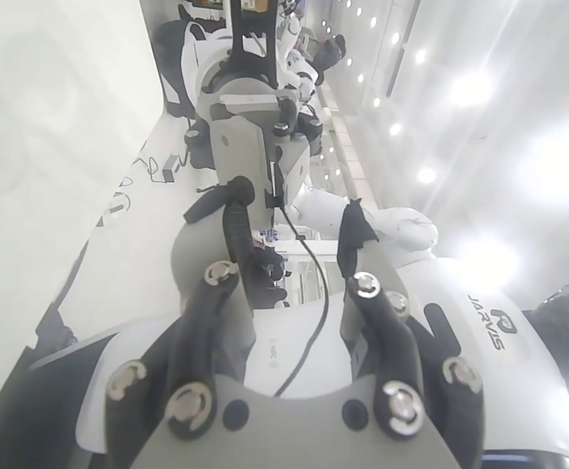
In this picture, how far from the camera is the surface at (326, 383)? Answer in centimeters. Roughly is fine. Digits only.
35

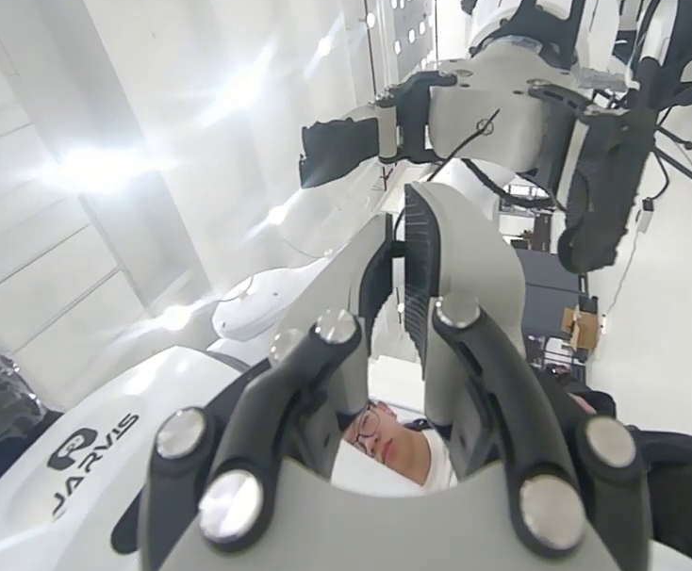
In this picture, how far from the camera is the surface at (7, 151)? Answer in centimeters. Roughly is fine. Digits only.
300

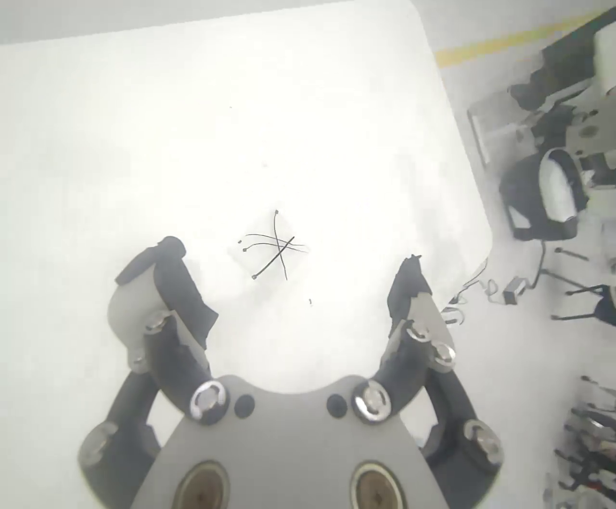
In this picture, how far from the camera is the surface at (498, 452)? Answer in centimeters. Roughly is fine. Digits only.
6

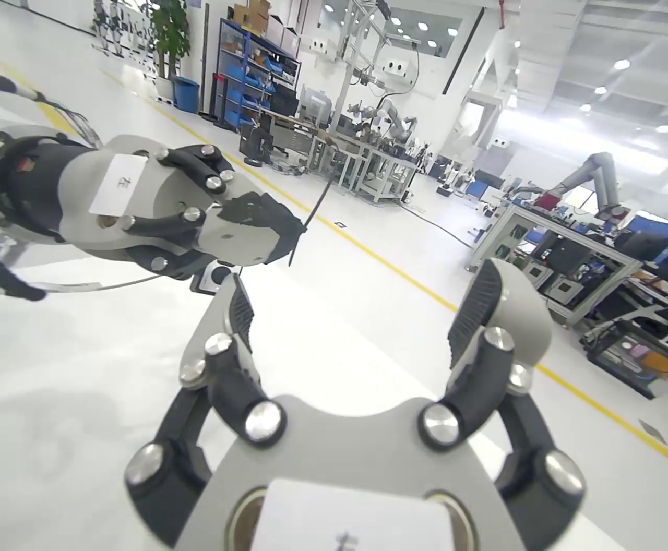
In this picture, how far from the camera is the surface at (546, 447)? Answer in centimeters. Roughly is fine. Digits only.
6

